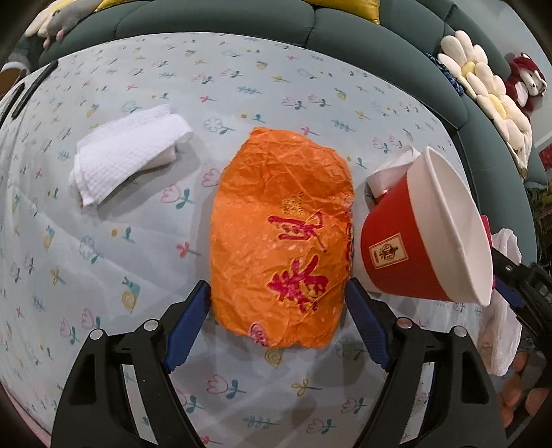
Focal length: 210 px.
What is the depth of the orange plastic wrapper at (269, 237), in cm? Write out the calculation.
Real size ≈ 8.3 cm
Endpoints: (210, 235), (351, 241)
Size in pixels = √((351 − 210)² + (241 − 235)²) = 141 px
Depth = focal length × real size ÷ size in pixels = 210 × 8.3 ÷ 141 = 12.4 cm
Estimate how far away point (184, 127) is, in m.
0.131
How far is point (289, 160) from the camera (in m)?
0.123
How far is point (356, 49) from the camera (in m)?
0.447
